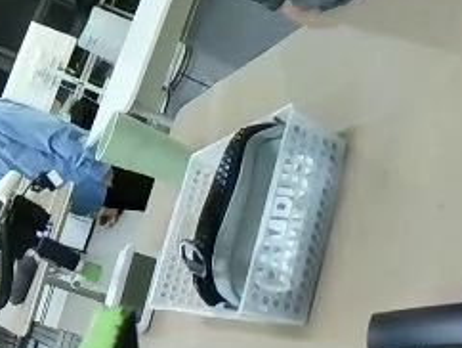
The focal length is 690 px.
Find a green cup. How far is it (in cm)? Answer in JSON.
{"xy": [134, 146], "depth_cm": 106.1}
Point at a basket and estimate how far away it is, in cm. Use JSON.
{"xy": [300, 203], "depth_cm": 65.8}
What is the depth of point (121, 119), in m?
1.066
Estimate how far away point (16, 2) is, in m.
5.532
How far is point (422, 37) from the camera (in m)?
0.646
